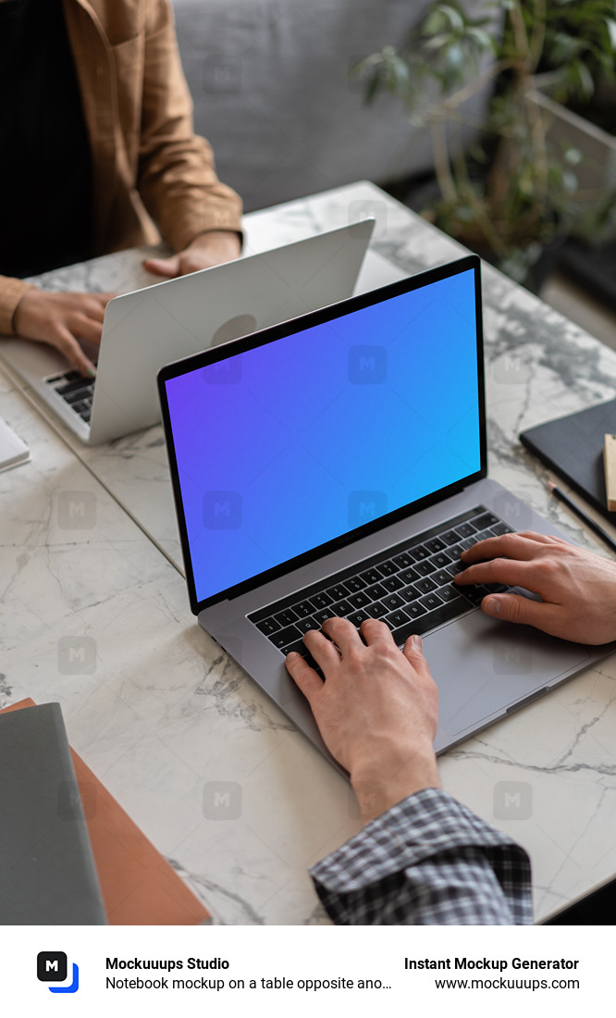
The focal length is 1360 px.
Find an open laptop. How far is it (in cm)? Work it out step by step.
Pixel: (354, 496)
Endpoints: (281, 325), (461, 740)
Size in the image = sqrt((461 - 281)^2 + (740 - 325)^2) = 452 px
Actual size: about 42.5 cm
Depth = focal length * actual size / size in the image = 1360 * 42.5 / 452 = 127.9 cm
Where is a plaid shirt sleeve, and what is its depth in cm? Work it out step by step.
Pixel: (426, 869)
Endpoints: (311, 869), (528, 869)
Size in the image = 528 - 311 = 217 px
Actual size: about 17.5 cm
Depth = focal length * actual size / size in the image = 1360 * 17.5 / 217 = 109.7 cm
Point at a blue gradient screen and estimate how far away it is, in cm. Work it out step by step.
Pixel: (325, 428)
Endpoints: (188, 520), (474, 331)
Size in the image = sqrt((474 - 188)^2 + (520 - 331)^2) = 343 px
Actual size: about 32.3 cm
Depth = focal length * actual size / size in the image = 1360 * 32.3 / 343 = 128.1 cm
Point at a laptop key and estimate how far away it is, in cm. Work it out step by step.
Pixel: (430, 620)
Endpoints: (393, 637), (466, 603)
Size in the image = sqrt((466 - 393)^2 + (637 - 603)^2) = 81 px
Actual size: about 7.6 cm
Depth = focal length * actual size / size in the image = 1360 * 7.6 / 81 = 127.6 cm
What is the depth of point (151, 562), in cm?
134.4
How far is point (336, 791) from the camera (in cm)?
116.1
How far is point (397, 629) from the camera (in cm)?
126.7
